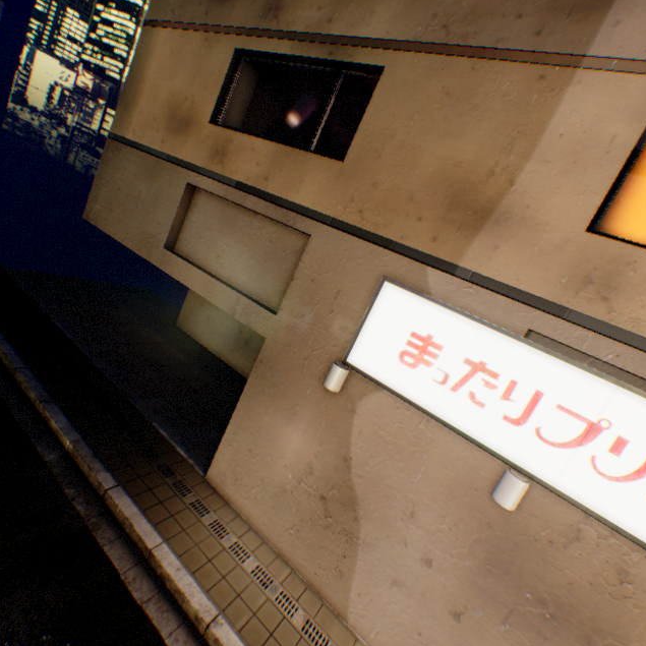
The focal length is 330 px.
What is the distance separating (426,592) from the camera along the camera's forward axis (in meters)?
4.73

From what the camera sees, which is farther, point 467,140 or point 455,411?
point 467,140

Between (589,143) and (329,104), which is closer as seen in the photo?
(589,143)

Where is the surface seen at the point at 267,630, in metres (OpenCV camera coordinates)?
(-0.80, 4.39, 4.67)

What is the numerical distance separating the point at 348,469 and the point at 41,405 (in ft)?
21.3

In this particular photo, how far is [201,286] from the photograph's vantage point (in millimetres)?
7160

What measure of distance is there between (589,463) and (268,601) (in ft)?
16.2

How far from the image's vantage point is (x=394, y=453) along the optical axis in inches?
199

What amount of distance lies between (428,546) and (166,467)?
508cm

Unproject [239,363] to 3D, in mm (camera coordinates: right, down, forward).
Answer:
(-3152, 1538, 12329)

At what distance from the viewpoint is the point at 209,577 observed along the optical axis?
4995 millimetres

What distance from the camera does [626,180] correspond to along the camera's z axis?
14.4ft

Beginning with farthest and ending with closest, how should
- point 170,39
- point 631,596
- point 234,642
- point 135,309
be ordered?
1. point 135,309
2. point 170,39
3. point 234,642
4. point 631,596

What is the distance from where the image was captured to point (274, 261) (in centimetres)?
664

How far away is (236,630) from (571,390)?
5.43 metres

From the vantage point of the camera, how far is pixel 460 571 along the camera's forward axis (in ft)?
14.9

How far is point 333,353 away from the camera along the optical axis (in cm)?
561

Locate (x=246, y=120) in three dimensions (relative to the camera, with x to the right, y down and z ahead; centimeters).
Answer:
(-184, -488, 785)

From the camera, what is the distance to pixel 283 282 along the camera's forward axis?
651 cm

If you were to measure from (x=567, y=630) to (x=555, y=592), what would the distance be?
0.42 metres

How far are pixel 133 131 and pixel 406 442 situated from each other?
10004 millimetres

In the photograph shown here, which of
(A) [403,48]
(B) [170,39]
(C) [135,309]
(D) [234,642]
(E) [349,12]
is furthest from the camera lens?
(C) [135,309]

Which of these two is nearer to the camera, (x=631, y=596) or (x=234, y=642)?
(x=631, y=596)
